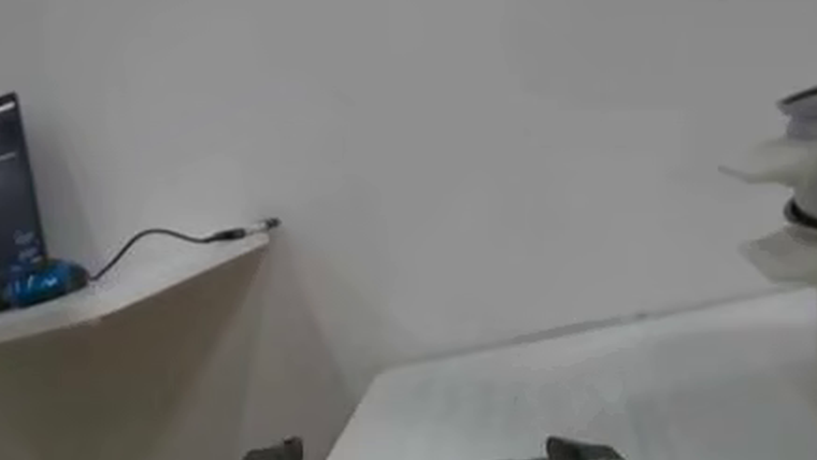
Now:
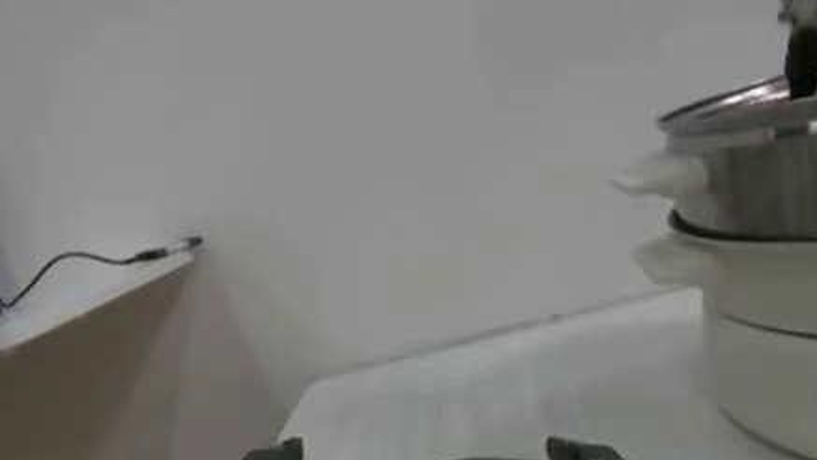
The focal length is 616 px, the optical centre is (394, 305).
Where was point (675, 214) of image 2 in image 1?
[793, 205]
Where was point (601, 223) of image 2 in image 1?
[695, 218]
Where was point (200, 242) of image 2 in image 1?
[277, 224]
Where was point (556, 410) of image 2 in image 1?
[641, 412]
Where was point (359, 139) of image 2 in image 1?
[442, 123]
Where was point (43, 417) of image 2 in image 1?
[121, 389]
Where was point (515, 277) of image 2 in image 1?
[598, 272]
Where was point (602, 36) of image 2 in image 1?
[709, 17]
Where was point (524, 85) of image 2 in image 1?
[619, 69]
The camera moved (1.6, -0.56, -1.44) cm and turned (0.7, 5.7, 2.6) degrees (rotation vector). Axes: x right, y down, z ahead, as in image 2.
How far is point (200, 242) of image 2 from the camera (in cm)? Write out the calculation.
Match in image 1: (277, 224)
Lens distortion: small
Corrected for the turn = (277, 224) rotated by (-0.7, -5.7, -2.6) degrees = (209, 237)
Disparity in x = 209 − 200 = 9 px, too small to triangulate
Depth by eye ≈ 78.5 cm
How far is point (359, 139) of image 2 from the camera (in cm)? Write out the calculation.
Match in image 1: (442, 123)
Lens distortion: small
Corrected for the turn = (442, 123) rotated by (-0.7, -5.7, -2.6) degrees = (372, 131)
Disparity in x = 372 − 359 = 13 px
Pixels from centre = 372 − 394 = -22 px
Depth = (focal length × move right − pixels from centre × move ahead) / disparity = (616 × 1.6 − (-22) × (-1.44)) / 13 = (985.6 − 31.68) / 13 = 953.92 / 13 = 73.4 cm
